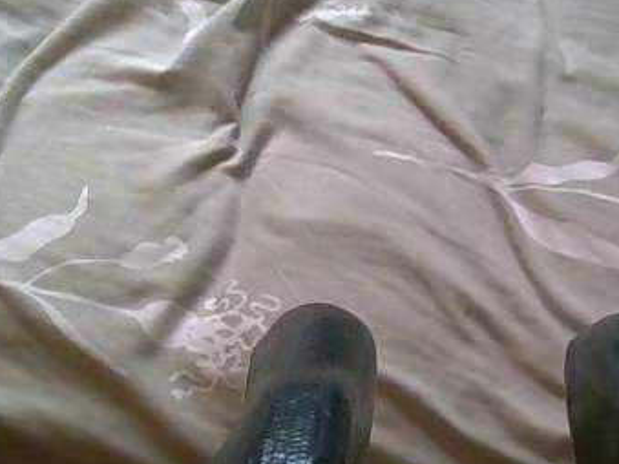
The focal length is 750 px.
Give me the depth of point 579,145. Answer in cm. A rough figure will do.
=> 38 centimetres.
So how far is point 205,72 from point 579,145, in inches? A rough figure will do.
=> 8 inches.
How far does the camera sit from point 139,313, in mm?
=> 364 millimetres.
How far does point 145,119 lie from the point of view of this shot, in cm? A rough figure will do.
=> 42 centimetres.
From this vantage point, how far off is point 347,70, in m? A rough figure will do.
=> 0.43 metres.
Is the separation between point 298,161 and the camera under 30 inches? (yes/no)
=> Yes.
